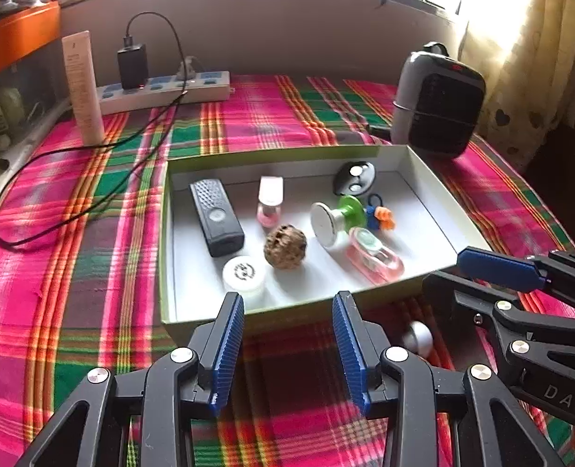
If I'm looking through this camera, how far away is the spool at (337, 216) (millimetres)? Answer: 208 millimetres.
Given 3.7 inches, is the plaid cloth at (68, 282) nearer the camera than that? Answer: No.
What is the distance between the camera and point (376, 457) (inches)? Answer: 4.9 inches.
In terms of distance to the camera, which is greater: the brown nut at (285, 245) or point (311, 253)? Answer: Point (311, 253).
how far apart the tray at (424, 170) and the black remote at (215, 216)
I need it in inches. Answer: 8.0 inches.
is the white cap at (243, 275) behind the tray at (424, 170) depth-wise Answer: No.
